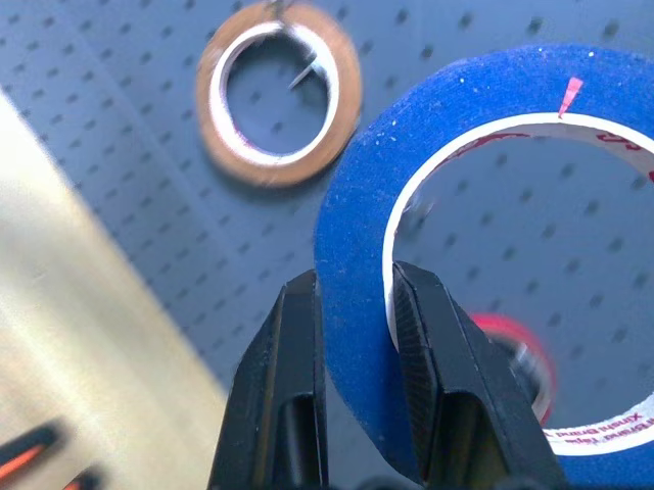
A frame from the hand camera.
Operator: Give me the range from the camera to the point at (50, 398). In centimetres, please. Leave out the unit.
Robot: 25.7
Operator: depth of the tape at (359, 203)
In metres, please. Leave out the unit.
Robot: 0.101
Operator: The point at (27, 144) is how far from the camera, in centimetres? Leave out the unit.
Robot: 29.7
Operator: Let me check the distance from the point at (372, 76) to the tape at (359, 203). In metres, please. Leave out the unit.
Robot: 0.143
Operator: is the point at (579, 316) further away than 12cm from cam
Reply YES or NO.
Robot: YES
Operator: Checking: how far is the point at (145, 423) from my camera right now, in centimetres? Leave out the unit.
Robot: 28.2
